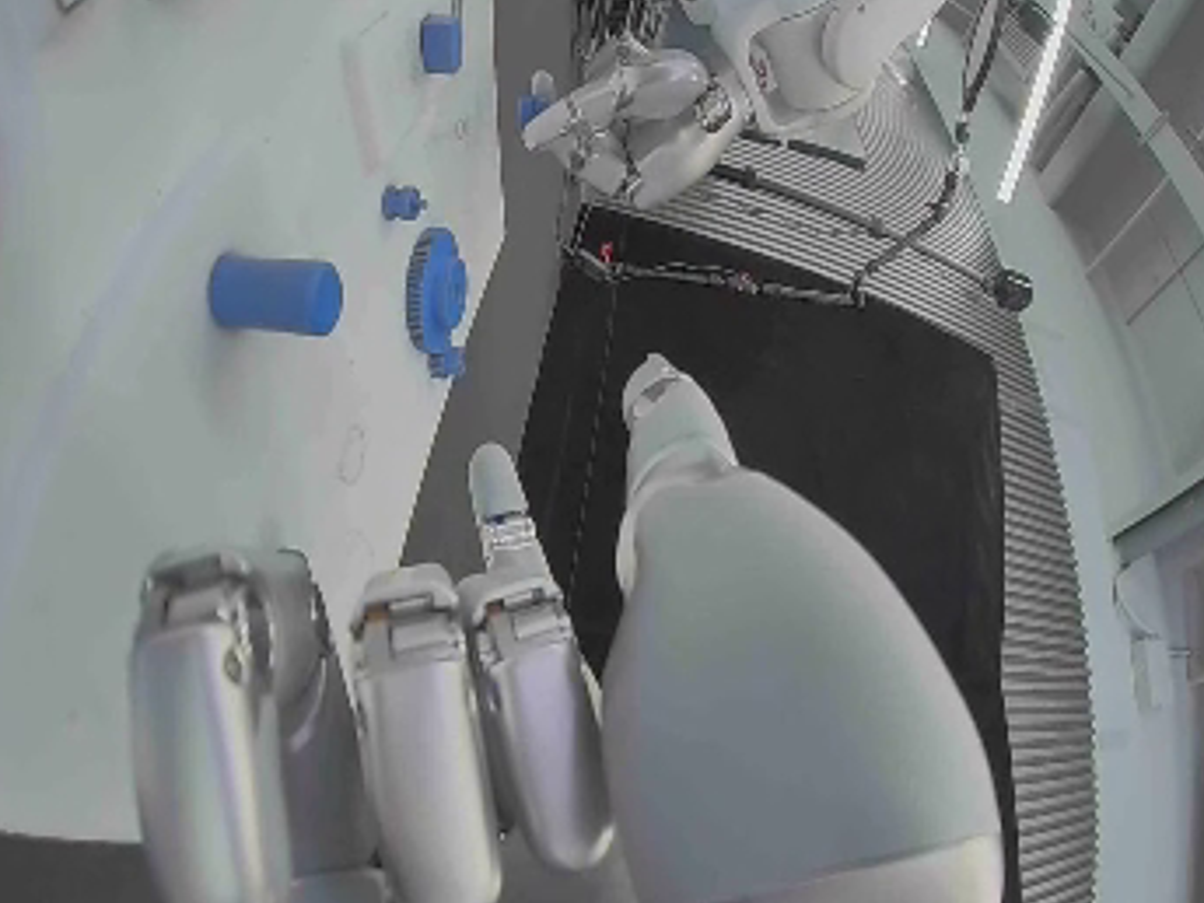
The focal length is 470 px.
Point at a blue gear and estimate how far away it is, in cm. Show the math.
Pixel: (439, 285)
Edges: (437, 229), (437, 376)
Span in the image = 376 − 229 = 147 px
Real span ≈ 7.5 cm
Distance from the camera = focal length × real span ÷ span in the image = 470 × 7.5 ÷ 147 = 24.0 cm
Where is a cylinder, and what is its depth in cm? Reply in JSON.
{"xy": [274, 295], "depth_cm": 9.0}
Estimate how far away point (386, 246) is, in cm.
19.9
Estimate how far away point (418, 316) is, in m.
0.23
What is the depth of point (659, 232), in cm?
104.8
